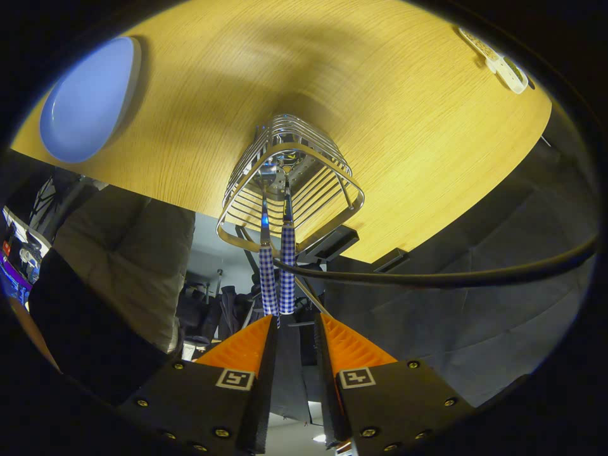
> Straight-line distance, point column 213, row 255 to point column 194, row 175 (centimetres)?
About 144.6 cm
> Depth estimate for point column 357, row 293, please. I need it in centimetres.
About 94.6 cm
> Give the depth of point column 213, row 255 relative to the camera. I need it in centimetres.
About 151.0 cm
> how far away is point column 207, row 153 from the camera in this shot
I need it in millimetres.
About 203 mm
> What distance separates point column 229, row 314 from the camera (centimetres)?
About 83.6 cm
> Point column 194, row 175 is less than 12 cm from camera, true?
No
